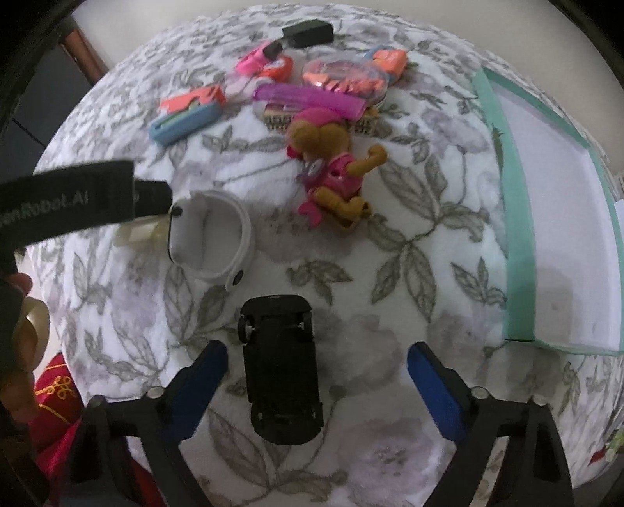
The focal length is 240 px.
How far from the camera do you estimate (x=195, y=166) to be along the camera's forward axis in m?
0.159

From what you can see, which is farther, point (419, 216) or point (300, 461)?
point (419, 216)

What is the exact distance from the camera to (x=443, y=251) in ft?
0.448

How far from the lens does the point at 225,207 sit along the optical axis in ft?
0.455

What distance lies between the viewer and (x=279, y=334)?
105mm

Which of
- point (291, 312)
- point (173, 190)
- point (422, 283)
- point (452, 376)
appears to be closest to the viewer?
point (452, 376)

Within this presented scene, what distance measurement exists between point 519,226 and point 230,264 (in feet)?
0.607

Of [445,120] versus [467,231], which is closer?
[467,231]

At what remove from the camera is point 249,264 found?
5.52 inches

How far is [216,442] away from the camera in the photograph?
116 millimetres

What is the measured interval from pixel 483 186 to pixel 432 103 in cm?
9.8

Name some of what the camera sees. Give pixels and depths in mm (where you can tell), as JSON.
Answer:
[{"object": "black toy car", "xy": [281, 367], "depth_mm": 102}, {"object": "white band", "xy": [212, 238]}, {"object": "black strap", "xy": [66, 199]}]

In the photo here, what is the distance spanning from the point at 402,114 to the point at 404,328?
172 millimetres

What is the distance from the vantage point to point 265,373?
0.102m

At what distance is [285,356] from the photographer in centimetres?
10.3

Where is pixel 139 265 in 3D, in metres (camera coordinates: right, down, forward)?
(-0.132, -0.007, 0.144)

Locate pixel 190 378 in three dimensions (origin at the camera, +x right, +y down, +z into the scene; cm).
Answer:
(-4.9, 4.0, 7.8)

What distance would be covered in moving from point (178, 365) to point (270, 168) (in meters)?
0.146
